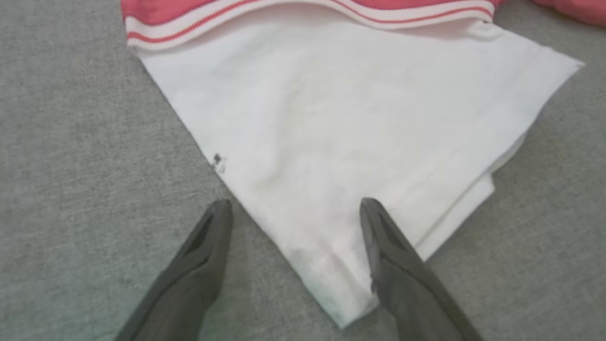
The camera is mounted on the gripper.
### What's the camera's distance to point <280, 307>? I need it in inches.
3.5 inches.

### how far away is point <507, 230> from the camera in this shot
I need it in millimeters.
117 millimeters.

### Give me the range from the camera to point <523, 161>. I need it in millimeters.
133 millimeters.

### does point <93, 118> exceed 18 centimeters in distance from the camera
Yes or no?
No.

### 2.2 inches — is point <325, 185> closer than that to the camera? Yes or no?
No.

